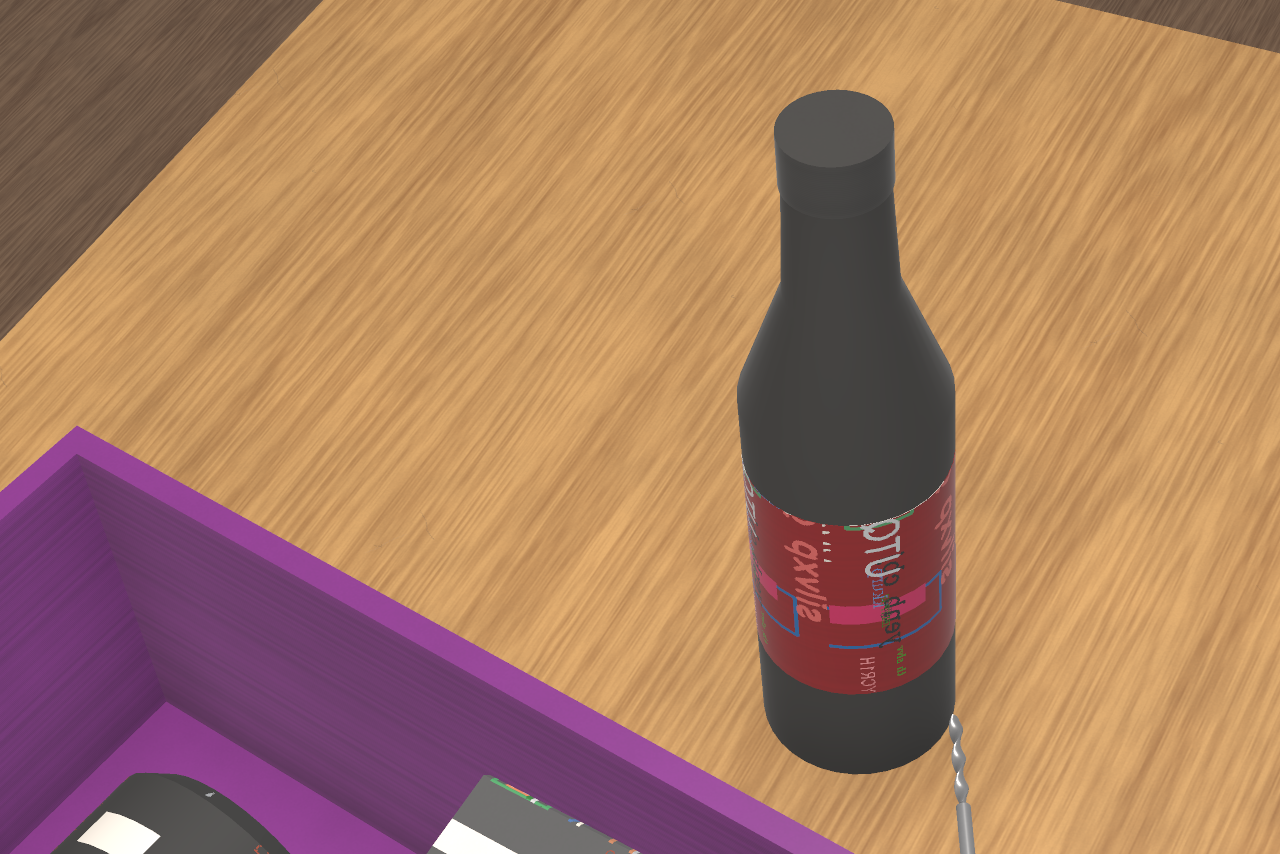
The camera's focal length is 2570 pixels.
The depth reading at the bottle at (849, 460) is 27 in.
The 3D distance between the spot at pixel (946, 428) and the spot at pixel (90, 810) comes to 12 in.
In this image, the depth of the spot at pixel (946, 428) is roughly 28 in.
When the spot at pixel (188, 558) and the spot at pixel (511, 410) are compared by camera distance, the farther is the spot at pixel (511, 410).
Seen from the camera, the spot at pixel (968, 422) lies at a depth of 35 in.
